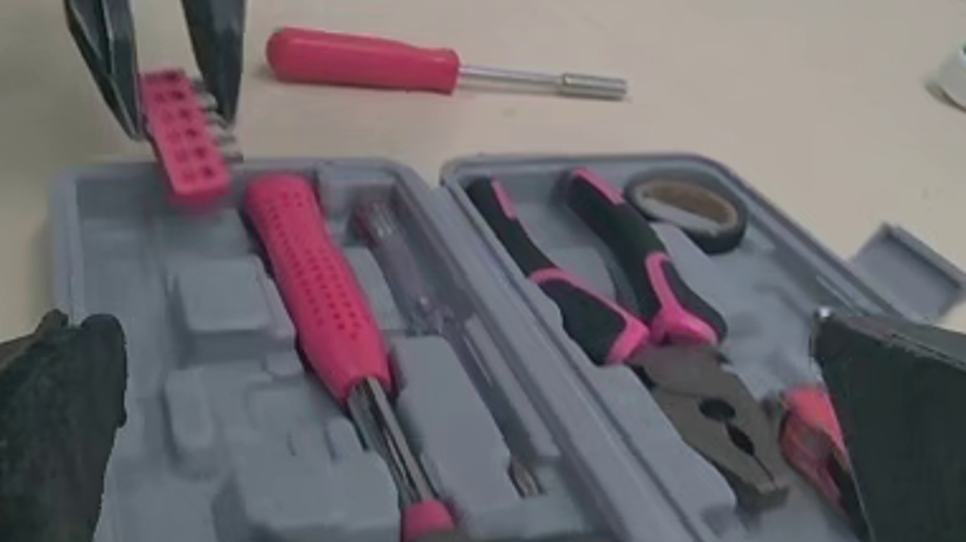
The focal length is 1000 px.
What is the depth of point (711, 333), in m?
0.281
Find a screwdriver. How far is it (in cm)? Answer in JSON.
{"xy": [308, 56], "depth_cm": 43.4}
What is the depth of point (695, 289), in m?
0.311
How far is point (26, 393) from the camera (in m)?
0.074
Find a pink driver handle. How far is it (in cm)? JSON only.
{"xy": [341, 338], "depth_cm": 25.4}
